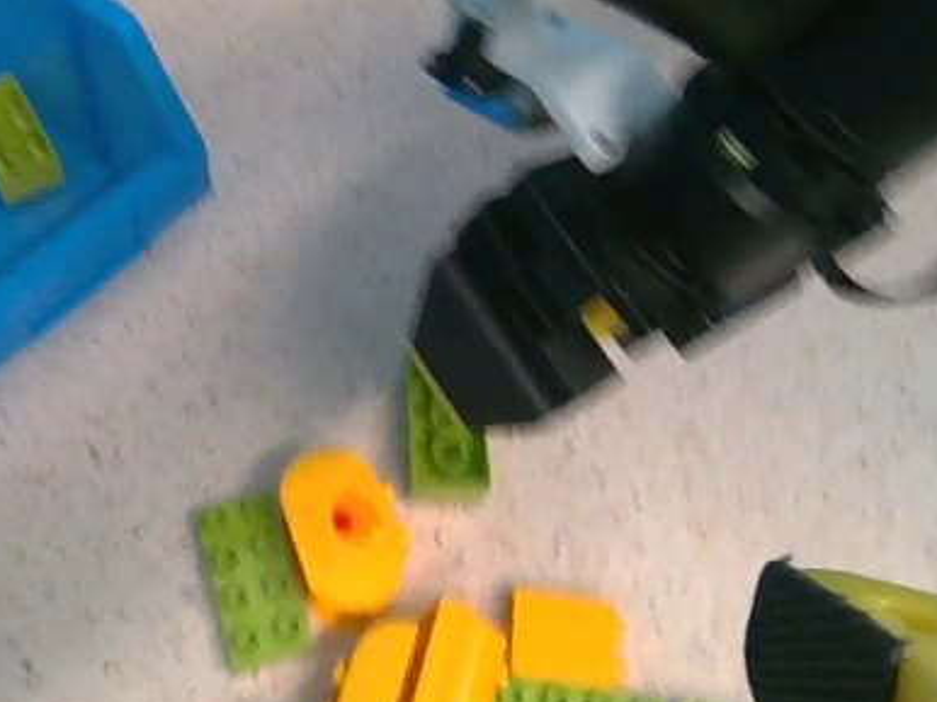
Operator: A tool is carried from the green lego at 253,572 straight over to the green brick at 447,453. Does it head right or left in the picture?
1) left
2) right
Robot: 2)
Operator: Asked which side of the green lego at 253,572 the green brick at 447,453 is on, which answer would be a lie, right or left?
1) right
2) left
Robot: 2)
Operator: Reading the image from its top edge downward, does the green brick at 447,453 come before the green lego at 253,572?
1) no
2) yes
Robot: 2)
